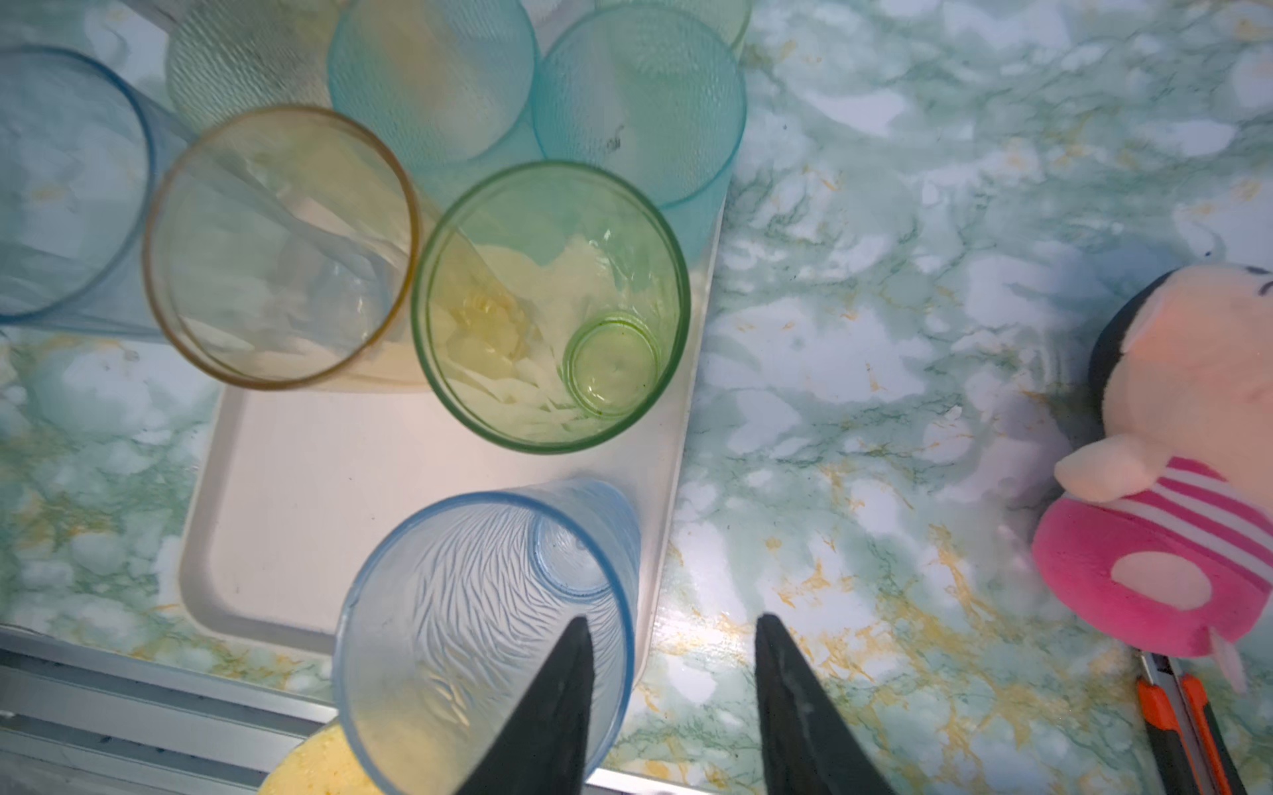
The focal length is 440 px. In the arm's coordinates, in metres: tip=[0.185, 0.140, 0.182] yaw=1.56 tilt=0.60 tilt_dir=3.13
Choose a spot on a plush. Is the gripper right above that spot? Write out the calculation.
Plush: at (1151, 548)
Where the gripper would land: (665, 520)
Error right in the image ≈ 0.217 m
Error up in the image ≈ -0.005 m
Image right, in the arm's axes = (cos(yaw), sin(yaw)) = (cos(1.56), sin(1.56)) = (0.011, 1.000)
Image up, in the arm's axes = (-sin(yaw), cos(yaw)) = (-1.000, 0.011)
Move = error right × image right + error up × image up = 0.217 × (0.011, 1.000) + (-0.005) × (-1.000, 0.011) = (0.007, 0.217) m
Goal = tip + move = (0.185, 0.140) + (0.007, 0.217) = (0.192, 0.357) m
Length of the move = √(0.007² + 0.217²) = 0.217 m
Lined up (within 0.02 m)? 0.217 ≥ 0.02, so no
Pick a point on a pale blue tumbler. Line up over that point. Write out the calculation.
Pale blue tumbler: at (673, 84)
Where the gripper would land: (665, 520)
Error right in the image ≈ 0.002 m
Error up in the image ≈ 0.163 m
Image right, in the arm's axes = (cos(yaw), sin(yaw)) = (cos(1.56), sin(1.56)) = (0.011, 1.000)
Image up, in the arm's axes = (-sin(yaw), cos(yaw)) = (-1.000, 0.011)
Move = error right × image right + error up × image up = 0.002 × (0.011, 1.000) + 0.163 × (-1.000, 0.011) = (-0.163, 0.004) m
Goal = tip + move = (0.185, 0.140) + (-0.163, 0.004) = (0.022, 0.144) m
Length of the move = √((-0.163)² + 0.004²) = 0.163 m
Lined up to begin with (within 0.02 m)? 0.163 ≥ 0.02, so no
